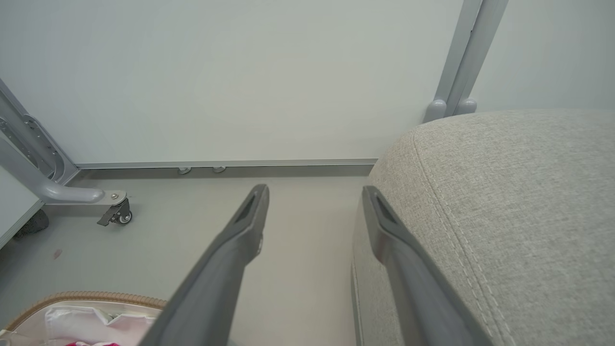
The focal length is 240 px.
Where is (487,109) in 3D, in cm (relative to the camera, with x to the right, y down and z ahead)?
(39.5, -13.7, 50.6)

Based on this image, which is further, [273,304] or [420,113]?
[420,113]

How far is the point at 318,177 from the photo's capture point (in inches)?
26.12

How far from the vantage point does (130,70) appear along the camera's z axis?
1.533ft

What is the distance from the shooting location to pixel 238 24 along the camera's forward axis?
41.1 cm

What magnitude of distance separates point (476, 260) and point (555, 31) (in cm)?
52.8

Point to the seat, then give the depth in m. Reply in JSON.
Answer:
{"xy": [519, 201], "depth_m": 0.152}

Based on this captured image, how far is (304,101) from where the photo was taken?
1.657 ft

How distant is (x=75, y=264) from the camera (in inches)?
19.84

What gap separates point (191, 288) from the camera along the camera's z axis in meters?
0.06

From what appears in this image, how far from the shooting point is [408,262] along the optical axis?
0.07 meters

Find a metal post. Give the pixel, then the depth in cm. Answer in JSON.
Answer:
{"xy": [473, 53], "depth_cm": 43.5}

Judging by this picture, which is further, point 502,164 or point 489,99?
point 489,99

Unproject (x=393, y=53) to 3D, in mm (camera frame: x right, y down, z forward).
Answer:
(161, -222, 437)

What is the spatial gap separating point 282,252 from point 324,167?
0.28m

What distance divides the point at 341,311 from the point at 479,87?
517mm

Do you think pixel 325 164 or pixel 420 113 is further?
pixel 325 164

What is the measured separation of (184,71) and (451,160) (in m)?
0.50

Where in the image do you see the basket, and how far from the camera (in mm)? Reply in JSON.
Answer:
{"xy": [81, 297], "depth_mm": 306}

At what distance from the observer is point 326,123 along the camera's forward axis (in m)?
0.54
